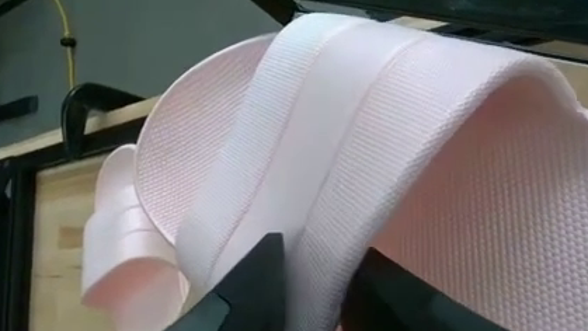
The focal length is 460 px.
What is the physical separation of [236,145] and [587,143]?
0.285 ft

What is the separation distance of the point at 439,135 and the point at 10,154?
605 millimetres

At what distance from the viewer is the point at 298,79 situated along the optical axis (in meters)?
0.117

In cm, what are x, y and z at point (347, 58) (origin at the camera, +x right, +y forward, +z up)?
(1.2, 10.8, 2.5)

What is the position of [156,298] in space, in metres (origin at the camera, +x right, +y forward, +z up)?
(-0.115, 0.371, -0.111)

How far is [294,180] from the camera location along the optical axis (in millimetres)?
107

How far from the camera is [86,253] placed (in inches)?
15.20

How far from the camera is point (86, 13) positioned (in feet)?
7.215

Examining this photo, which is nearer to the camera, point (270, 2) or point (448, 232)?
point (448, 232)

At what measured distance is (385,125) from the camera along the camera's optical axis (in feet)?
0.305

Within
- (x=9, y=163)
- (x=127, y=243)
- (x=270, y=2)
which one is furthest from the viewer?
(x=9, y=163)

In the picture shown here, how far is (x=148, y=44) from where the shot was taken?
1.899 metres

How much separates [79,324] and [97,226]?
0.144m

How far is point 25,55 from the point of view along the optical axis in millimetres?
2467

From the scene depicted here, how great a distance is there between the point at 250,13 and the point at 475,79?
1.618 metres

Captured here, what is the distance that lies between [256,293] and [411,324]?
0.079ft

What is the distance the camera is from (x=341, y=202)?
9.4cm

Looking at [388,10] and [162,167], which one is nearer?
[388,10]

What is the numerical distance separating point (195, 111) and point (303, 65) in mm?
65

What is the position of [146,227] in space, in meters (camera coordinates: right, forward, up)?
(-0.118, 0.359, -0.050)

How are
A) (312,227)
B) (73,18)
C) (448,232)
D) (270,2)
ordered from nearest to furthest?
(312,227)
(448,232)
(270,2)
(73,18)

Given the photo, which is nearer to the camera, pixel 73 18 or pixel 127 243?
pixel 127 243

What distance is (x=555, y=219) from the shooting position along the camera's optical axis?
0.115m
